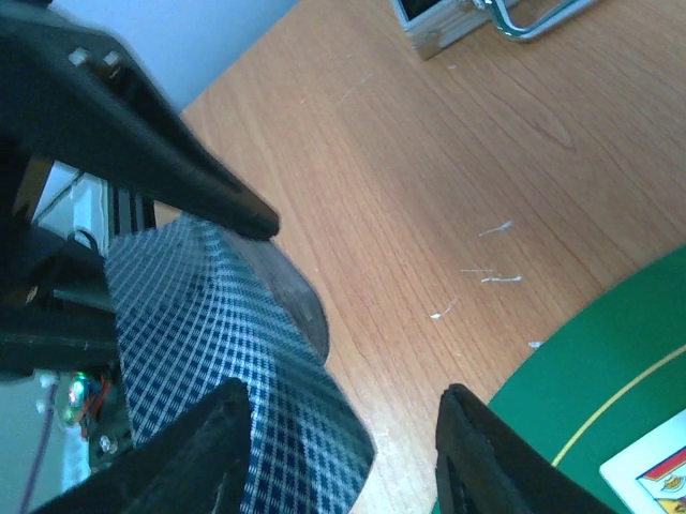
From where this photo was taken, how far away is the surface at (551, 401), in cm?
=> About 19.1 centimeters.
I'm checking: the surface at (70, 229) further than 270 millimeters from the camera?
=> Yep.
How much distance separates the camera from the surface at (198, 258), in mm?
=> About 141 millimeters.
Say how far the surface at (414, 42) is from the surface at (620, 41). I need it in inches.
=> About 4.9 inches.
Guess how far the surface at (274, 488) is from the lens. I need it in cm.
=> About 8.0 centimeters.
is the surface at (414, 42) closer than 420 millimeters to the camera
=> Yep.
